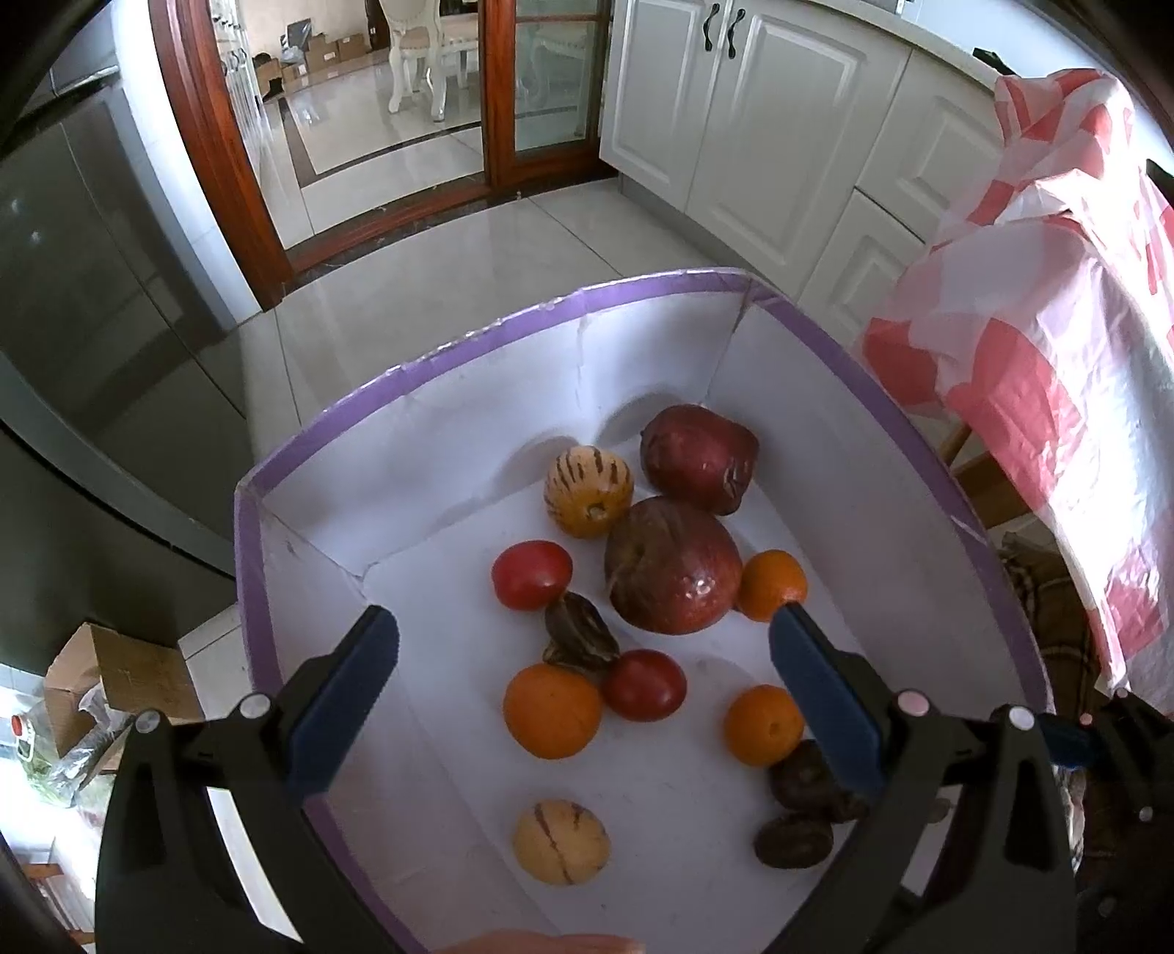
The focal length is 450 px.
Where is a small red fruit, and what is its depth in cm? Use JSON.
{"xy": [532, 574], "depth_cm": 20.6}
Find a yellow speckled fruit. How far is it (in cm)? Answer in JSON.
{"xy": [560, 842], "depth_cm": 15.1}
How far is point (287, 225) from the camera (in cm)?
110.1
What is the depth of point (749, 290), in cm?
19.5
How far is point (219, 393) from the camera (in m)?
0.771
